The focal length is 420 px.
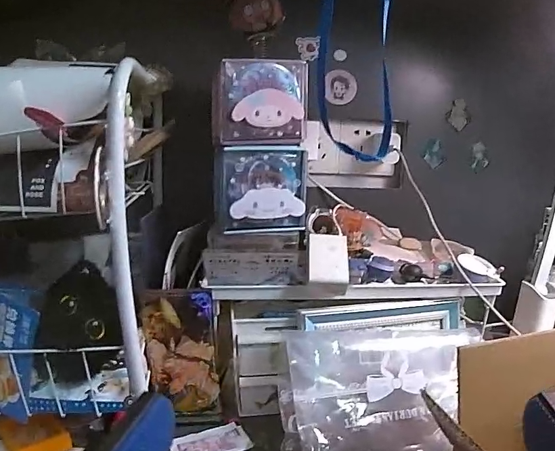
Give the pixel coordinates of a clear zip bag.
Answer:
[371, 405]

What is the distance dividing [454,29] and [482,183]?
251 mm

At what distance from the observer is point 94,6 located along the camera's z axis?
445 millimetres

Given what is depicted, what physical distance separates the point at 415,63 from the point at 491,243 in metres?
0.317

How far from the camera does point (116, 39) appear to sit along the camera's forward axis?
0.459 metres

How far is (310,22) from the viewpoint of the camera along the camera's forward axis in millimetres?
520

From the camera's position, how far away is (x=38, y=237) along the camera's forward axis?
507 mm

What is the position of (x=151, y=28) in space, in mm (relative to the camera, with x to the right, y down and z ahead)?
(-166, -249, 469)

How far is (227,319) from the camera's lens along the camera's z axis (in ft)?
1.375

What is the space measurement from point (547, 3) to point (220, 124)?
40.7 centimetres

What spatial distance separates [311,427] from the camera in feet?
1.116

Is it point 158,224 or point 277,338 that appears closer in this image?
point 277,338

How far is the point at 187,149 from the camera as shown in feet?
1.726

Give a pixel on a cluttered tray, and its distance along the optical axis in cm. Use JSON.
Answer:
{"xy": [351, 276], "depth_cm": 41.9}

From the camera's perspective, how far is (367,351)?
0.390 metres

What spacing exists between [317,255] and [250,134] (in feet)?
0.450

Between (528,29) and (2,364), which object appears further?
(528,29)

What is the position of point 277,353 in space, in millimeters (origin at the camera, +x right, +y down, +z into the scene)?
(-2, 134, 423)

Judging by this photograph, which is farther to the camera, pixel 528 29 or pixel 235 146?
pixel 528 29
